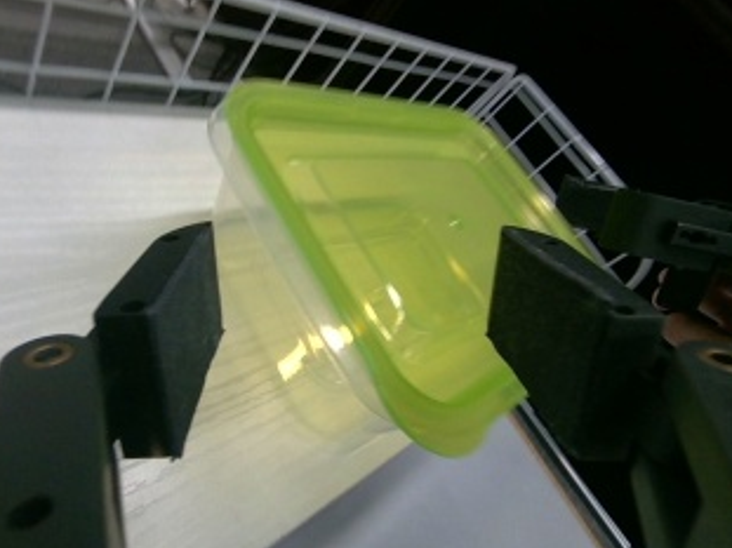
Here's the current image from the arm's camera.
What is the depth value of the surface at <217, 448>? Reply in plain English.
That's 32.5 centimetres.
which of the surface at <627, 379> and the surface at <231, 520> does the camera see from farther away
Reply in plain English.
I think the surface at <231, 520>.
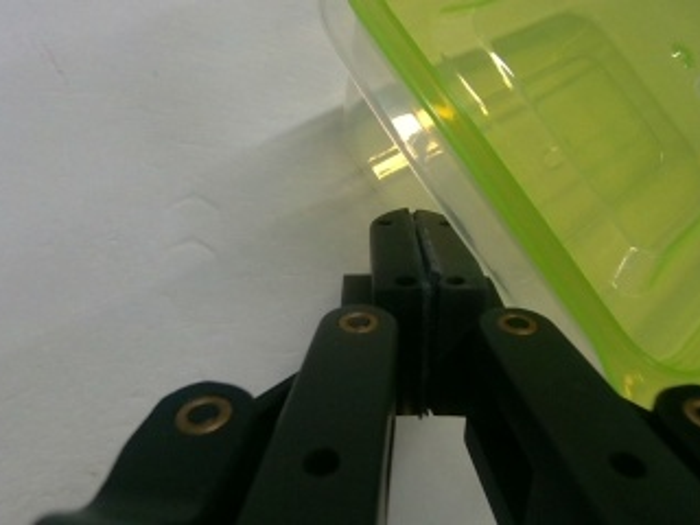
What is the depth value of the surface at <263, 117>? Reply in plain English.
That's 12.1 centimetres.
which of the surface at <335, 169> and the surface at <521, 44> does the camera see from farther away
Reply in plain English.
I think the surface at <521, 44>.
